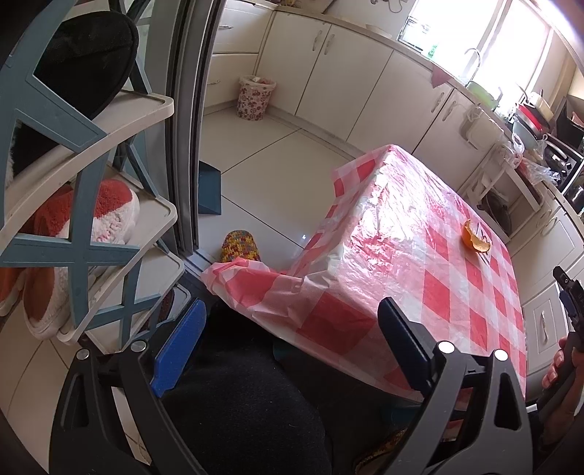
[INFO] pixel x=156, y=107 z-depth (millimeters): 158
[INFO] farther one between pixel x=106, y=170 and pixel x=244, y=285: pixel x=106, y=170
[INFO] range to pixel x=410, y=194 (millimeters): 359
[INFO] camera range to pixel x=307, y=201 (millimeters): 939
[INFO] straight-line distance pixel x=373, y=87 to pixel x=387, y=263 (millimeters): 1172
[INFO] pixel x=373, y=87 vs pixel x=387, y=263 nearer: pixel x=387, y=263
